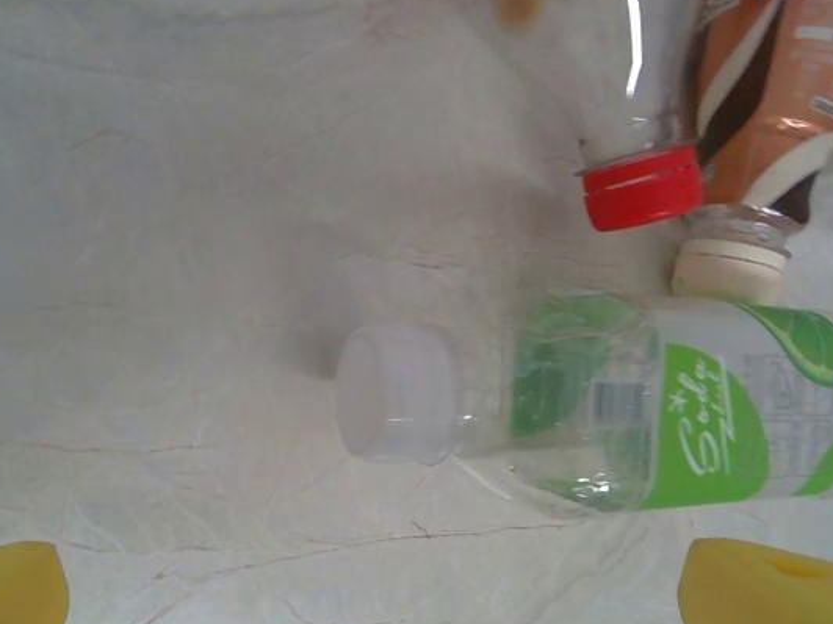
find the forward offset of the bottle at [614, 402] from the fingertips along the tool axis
5.2 cm ahead.

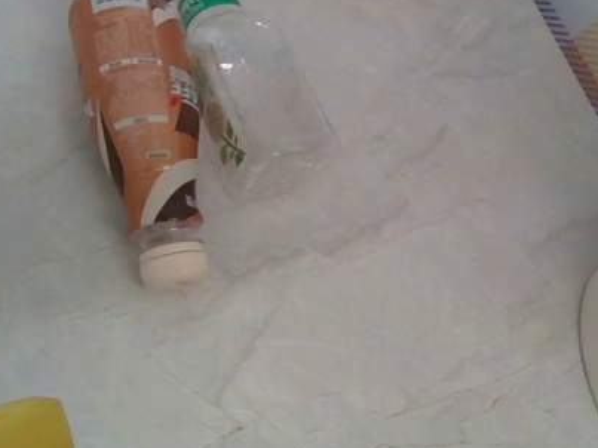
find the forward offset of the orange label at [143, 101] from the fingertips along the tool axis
21.4 cm ahead.

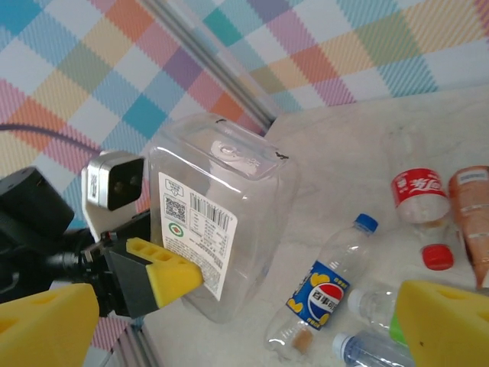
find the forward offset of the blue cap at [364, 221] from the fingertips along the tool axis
29.3 cm ahead.

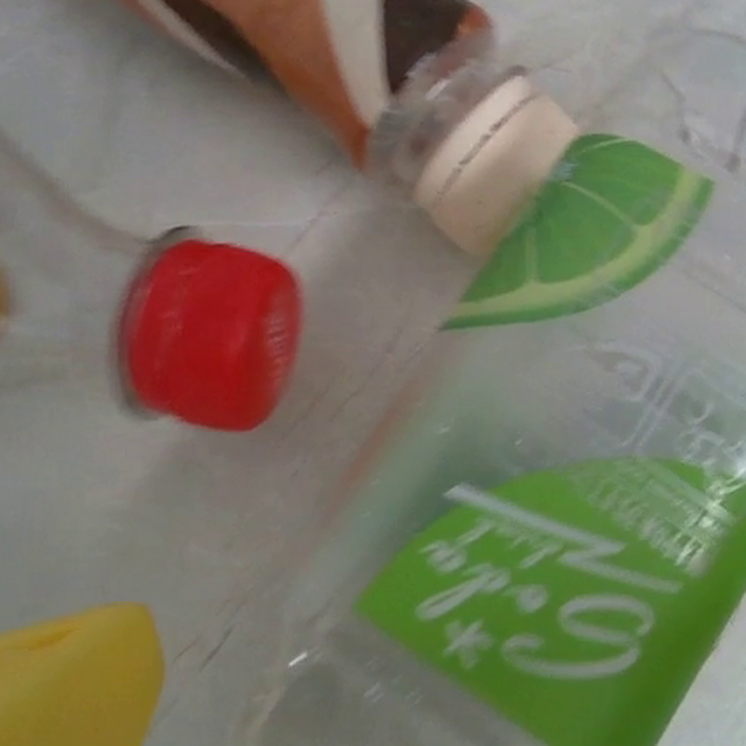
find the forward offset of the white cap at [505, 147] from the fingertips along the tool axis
6.0 cm ahead.

